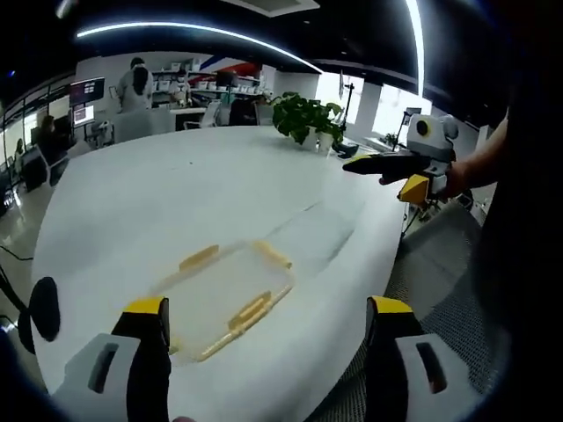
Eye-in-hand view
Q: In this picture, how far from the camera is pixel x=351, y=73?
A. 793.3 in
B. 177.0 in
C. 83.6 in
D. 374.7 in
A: B
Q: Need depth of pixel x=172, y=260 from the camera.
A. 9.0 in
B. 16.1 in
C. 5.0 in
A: A
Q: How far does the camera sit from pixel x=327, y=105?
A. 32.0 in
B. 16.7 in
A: A
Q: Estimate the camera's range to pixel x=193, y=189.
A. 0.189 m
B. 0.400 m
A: B
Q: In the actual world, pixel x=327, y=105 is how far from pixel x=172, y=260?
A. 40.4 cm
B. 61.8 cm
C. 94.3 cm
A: C
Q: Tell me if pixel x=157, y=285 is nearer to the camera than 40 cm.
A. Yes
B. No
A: A
